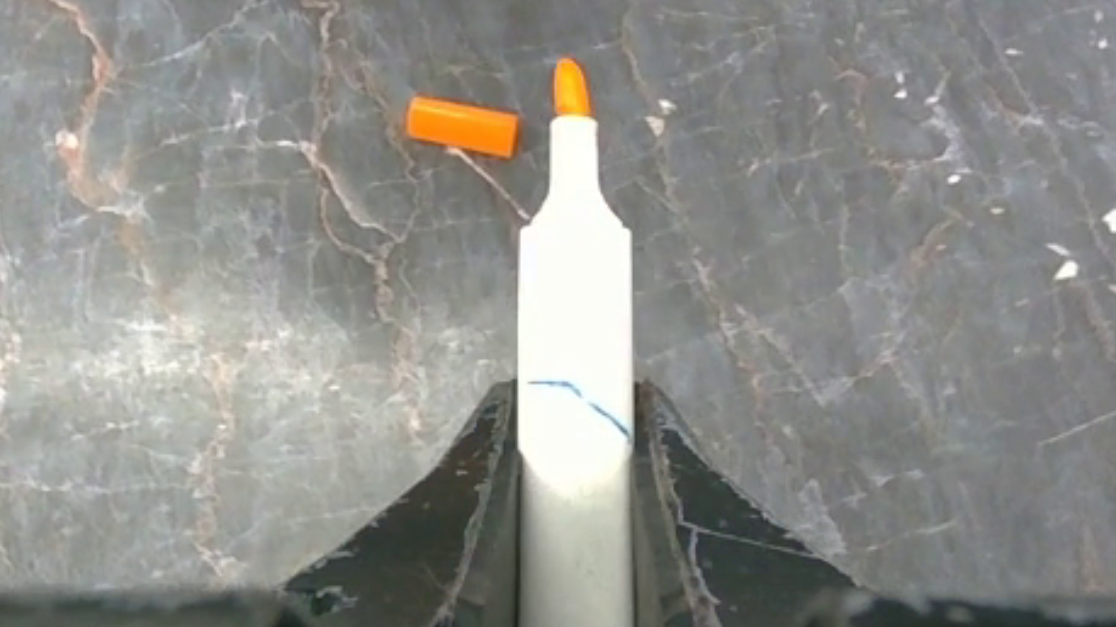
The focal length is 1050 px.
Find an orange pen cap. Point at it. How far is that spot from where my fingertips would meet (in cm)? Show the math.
Where the fingertips would meet: pixel (579, 403), depth ≈ 15.0 cm
Orange pen cap: pixel (441, 122), depth ≈ 29.6 cm
Forward = object depth − fingertip depth = 29.6 − 15.0 = 14.6 cm
Right of the fingertips ≈ -4.0 cm
Down from the fingertips ≈ -6.3 cm
Total distance = √(forward² + right² + down²) = √(14.6² + (-4.0)² + (-6.3)²) = 16.4 cm
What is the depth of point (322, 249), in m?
0.286
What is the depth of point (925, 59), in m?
0.330
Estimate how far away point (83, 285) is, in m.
0.275
